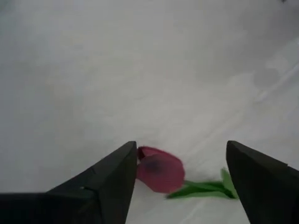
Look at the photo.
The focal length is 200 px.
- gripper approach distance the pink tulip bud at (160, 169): 0.042 metres
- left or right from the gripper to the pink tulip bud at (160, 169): left
